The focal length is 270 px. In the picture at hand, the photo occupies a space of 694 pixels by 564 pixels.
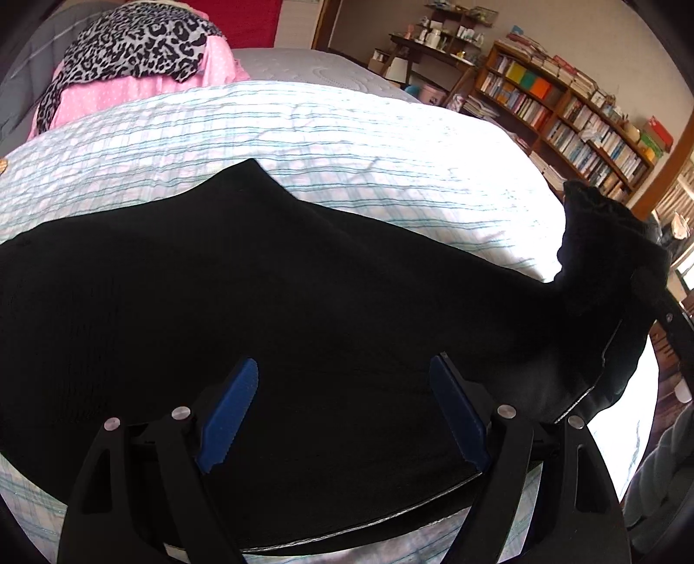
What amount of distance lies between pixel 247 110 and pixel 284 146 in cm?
10.5

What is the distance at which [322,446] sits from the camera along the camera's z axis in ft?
0.441

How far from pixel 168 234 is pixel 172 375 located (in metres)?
0.108

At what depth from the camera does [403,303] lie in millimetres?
201

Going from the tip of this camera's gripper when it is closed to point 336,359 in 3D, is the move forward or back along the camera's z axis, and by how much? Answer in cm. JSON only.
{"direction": "forward", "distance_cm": 3.5}

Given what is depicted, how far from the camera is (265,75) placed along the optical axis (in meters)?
1.005

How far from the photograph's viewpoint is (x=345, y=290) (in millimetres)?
193

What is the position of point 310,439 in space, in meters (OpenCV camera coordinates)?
(-0.019, 0.089, 0.135)

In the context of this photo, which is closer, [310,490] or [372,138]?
[310,490]

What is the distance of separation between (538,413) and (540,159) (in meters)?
2.154

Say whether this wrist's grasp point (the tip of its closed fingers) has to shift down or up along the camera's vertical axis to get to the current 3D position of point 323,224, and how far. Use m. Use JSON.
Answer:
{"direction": "up", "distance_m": 0.084}

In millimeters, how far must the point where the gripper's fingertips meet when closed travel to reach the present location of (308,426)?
52

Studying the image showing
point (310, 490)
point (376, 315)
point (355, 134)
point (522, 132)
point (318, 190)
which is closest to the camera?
point (310, 490)

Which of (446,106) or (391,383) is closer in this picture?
(391,383)

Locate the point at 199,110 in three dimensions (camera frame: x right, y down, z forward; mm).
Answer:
(-219, -266, 293)

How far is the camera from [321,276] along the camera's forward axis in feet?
0.634

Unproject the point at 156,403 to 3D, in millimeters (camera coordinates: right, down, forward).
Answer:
(-111, 69, 117)

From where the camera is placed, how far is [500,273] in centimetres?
23.7

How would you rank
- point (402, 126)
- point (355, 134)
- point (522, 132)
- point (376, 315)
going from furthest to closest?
1. point (522, 132)
2. point (402, 126)
3. point (355, 134)
4. point (376, 315)

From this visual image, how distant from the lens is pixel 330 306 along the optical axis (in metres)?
0.184

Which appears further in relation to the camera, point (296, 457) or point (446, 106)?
point (446, 106)

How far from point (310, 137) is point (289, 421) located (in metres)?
0.347

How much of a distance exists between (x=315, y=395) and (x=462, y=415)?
96 mm

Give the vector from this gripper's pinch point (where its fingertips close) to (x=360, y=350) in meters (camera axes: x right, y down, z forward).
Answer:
(0.012, 0.008, 0.043)

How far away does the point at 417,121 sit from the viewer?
0.435m

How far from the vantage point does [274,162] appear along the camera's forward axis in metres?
0.288

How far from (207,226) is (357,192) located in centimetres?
16.7
